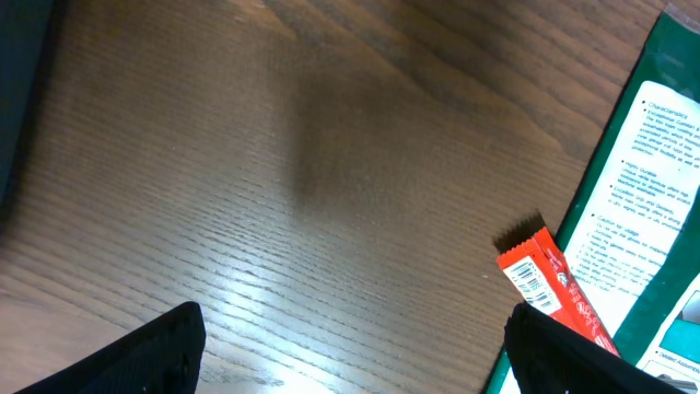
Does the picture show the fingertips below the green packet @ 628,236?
Yes.
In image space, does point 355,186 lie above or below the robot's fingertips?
Above.
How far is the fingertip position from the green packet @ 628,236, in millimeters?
Approx. 183 mm.
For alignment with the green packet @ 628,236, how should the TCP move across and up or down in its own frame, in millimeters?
Right: 153 mm, down: 33 mm.
